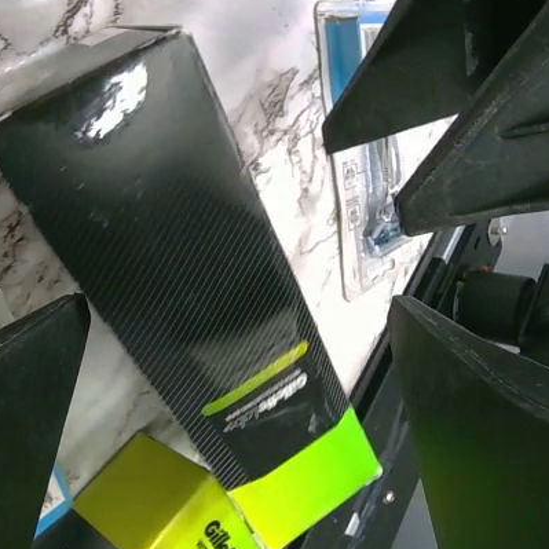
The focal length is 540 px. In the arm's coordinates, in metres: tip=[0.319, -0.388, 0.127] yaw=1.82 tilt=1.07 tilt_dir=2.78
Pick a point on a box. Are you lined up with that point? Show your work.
Box: at (113, 143)
Spot straight below the gripper: (224, 304)
Error right in the image ~ -0.032 m
Error up in the image ~ 0.043 m
Image right, in the arm's axes = (cos(yaw), sin(yaw)) = (cos(1.82), sin(1.82)) = (-0.247, 0.969)
Image up, in the arm's axes = (-sin(yaw), cos(yaw)) = (-0.969, -0.247)
Move = error right * image right + error up * image up = -0.032 * (-0.247, 0.969) + 0.043 * (-0.969, -0.247) = (-0.034, -0.042) m
Target = tip + move = (0.319, -0.388) + (-0.034, -0.042) = (0.285, -0.430) m
Length of the move = sqrt((-0.034)**2 + (-0.042)**2) = 0.054 m
Lined up (within 0.02 m)? 0.054 >= 0.02, so no
